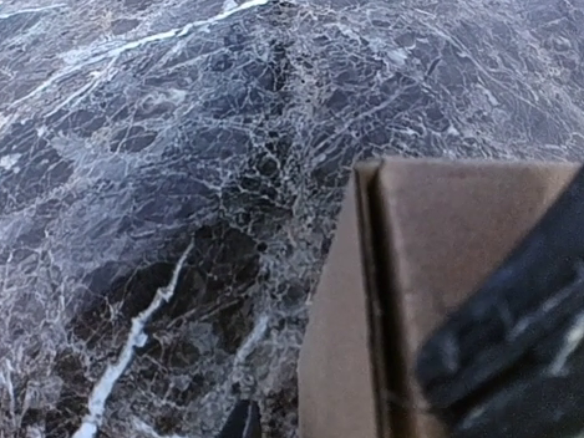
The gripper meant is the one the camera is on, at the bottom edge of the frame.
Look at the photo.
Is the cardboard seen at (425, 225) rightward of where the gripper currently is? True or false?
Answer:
true
